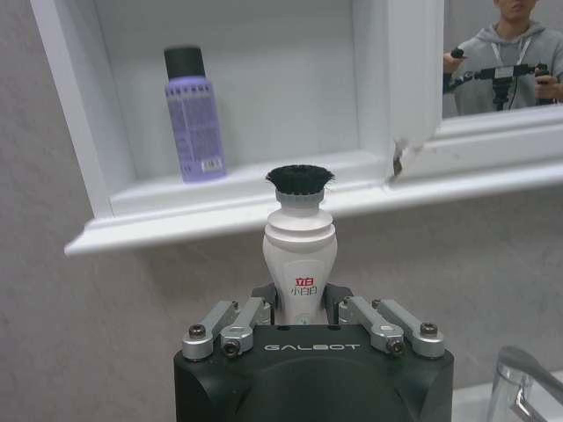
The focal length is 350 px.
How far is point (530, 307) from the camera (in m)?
0.493
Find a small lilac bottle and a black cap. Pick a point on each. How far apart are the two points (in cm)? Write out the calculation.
Small lilac bottle: at (190, 96), depth ≈ 30.2 cm
Black cap: at (185, 61), depth ≈ 29.6 cm
Difference in the image plane ≈ 2.8 cm
Depth difference = 30.2 − 29.6 = 0.6 cm
Distance = √(difference in the image plane² + depth difference²) = √(2.8² + 0.6²) = 2.9 cm
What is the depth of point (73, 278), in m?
0.405
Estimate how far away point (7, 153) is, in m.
0.360
